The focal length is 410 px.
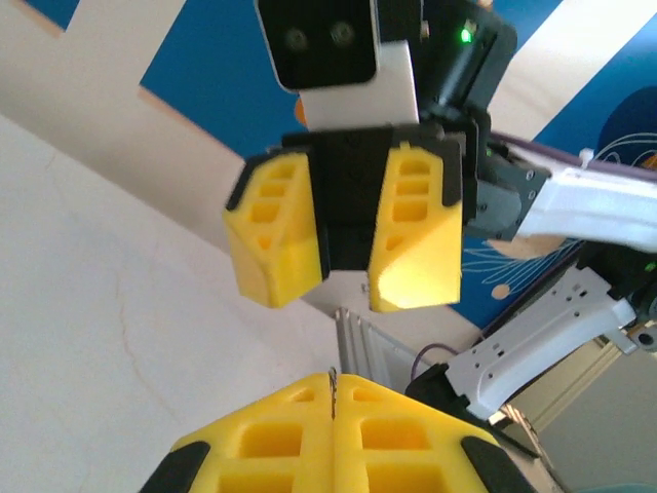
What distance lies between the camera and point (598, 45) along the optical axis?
0.610m

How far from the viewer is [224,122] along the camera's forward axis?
24.74 inches

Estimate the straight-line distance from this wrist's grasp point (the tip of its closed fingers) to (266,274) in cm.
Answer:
4.2

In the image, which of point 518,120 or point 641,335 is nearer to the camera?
point 641,335

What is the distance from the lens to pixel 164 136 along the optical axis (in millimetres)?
632

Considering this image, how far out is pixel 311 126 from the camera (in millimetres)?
179

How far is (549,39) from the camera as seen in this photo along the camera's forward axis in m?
0.603

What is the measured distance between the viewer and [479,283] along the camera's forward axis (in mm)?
791

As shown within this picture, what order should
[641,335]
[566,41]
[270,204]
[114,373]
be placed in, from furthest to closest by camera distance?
[566,41] > [641,335] > [114,373] > [270,204]

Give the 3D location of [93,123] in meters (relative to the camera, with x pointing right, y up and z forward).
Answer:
(-0.362, 0.188, 0.616)

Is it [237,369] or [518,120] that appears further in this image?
[518,120]

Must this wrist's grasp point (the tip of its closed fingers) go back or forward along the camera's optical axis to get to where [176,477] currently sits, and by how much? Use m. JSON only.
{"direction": "back", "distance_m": 0.038}

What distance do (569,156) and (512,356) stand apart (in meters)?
0.234

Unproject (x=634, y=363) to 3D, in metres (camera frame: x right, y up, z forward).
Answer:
(1.373, -0.526, 1.794)

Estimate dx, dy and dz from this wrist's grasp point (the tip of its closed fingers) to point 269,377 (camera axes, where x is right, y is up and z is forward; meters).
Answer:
(-0.076, -0.128, 0.407)

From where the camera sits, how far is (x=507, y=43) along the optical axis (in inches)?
8.95

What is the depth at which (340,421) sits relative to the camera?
6.9cm

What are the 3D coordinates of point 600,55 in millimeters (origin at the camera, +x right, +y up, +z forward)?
(419, 293, 617)

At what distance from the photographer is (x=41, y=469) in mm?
278

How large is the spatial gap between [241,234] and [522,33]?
0.645 metres

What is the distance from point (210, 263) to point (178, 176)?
0.167 metres

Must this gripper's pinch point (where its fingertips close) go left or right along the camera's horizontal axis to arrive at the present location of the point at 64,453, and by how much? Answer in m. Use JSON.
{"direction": "left", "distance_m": 0.197}

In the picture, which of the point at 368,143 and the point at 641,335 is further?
the point at 641,335

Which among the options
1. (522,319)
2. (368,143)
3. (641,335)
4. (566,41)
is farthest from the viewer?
(566,41)

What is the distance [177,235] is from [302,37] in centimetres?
50.1

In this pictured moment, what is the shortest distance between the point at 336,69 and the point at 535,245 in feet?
2.357

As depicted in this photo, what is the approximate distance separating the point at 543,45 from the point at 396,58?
588 mm
